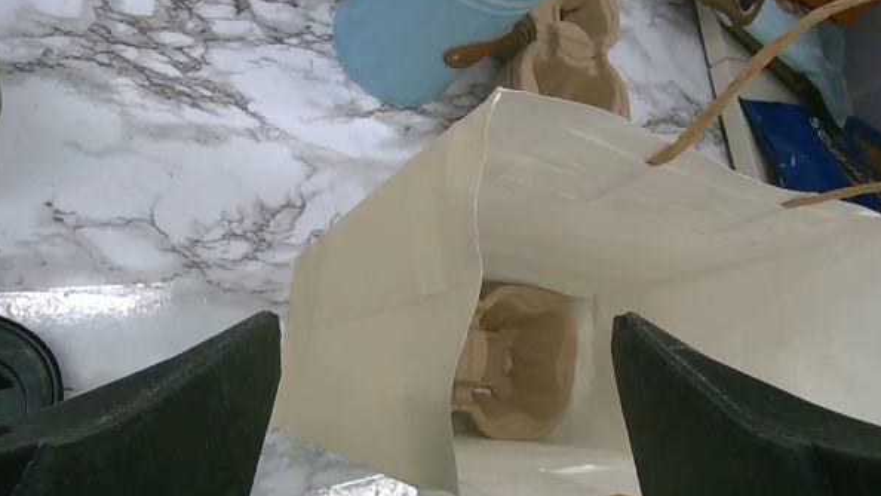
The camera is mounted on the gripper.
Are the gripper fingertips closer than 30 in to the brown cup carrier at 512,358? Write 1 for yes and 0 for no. 1
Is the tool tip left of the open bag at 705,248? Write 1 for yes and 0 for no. 1
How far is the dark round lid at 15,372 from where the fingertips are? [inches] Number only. 11.1
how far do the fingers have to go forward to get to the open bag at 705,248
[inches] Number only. 4.4
